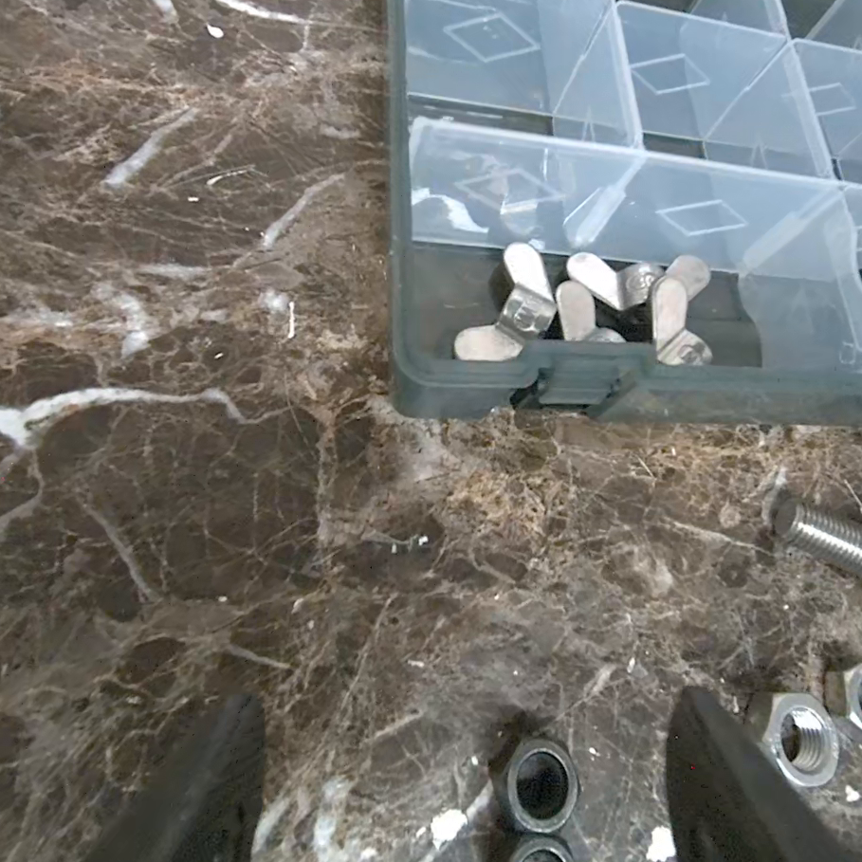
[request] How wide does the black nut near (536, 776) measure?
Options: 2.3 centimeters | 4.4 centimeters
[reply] 2.3 centimeters
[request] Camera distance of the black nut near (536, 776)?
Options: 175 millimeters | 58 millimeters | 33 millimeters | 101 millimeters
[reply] 175 millimeters
